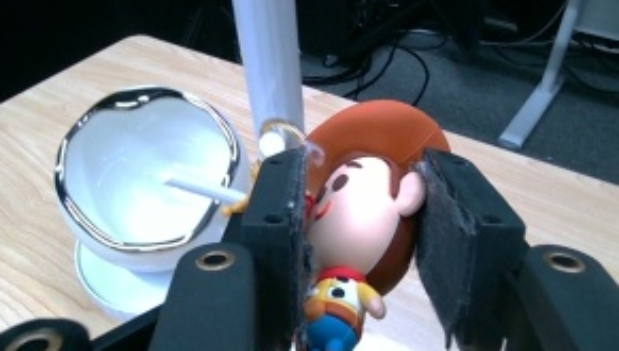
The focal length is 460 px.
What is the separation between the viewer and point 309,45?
161.8cm

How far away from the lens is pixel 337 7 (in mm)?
1511

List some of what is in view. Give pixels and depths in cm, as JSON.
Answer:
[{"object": "white post", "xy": [264, 22], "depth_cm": 14.5}, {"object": "thin white peg", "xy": [198, 186], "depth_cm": 20.6}, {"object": "small cowboy figurine", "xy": [358, 237], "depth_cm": 9.5}]

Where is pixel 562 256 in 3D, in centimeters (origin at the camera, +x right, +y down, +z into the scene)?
(3.8, 1.2, 6.9)

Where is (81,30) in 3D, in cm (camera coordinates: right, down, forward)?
(-61.5, -39.3, 126.4)

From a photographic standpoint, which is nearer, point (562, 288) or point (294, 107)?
point (562, 288)

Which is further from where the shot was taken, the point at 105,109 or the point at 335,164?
the point at 105,109

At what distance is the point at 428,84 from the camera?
1.689 m

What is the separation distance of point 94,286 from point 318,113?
27.7cm

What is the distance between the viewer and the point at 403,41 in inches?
75.86

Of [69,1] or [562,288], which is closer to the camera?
[562,288]

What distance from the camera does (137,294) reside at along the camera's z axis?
1.117 ft

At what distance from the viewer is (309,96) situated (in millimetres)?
535

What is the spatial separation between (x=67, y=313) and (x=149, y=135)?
0.146m

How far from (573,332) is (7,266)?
0.437 metres

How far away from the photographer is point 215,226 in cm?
31.2

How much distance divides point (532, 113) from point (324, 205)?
5.064 feet

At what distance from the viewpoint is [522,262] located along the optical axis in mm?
70
